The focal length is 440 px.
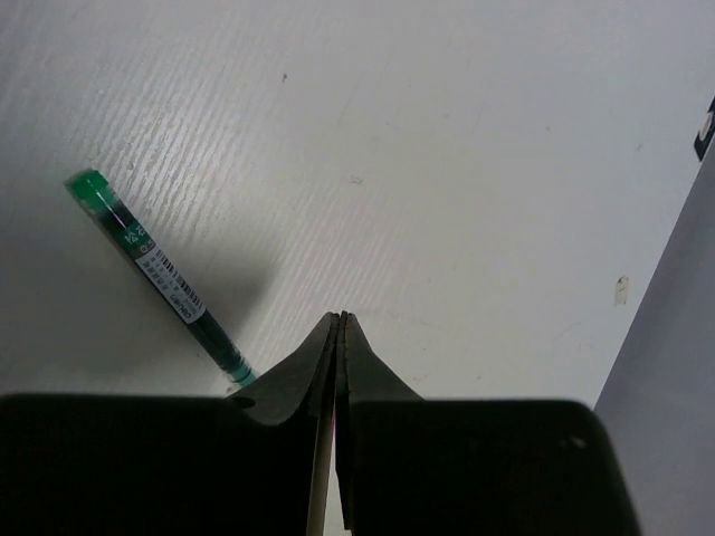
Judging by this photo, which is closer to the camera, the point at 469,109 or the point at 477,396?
the point at 469,109

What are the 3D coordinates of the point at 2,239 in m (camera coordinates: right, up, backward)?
(-0.103, 0.010, -0.126)

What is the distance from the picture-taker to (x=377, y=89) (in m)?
0.19

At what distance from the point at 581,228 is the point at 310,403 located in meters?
0.30

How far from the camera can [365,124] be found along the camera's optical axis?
0.616ft

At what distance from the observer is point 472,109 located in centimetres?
22.2

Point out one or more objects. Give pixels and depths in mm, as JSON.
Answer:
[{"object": "slim green pen", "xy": [146, 262], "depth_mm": 143}]

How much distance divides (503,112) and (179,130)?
0.559ft

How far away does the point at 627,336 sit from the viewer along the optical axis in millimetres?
431

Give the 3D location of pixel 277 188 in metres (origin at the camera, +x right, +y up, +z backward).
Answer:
(-0.031, 0.034, -0.171)

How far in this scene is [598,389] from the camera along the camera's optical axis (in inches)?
15.89

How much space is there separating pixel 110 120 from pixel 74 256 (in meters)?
0.04

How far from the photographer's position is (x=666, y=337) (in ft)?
1.37

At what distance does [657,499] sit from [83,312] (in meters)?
0.47

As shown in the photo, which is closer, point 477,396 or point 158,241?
point 158,241

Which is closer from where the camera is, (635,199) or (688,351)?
(635,199)

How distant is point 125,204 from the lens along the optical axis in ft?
0.47

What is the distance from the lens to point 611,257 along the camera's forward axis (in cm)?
35.5
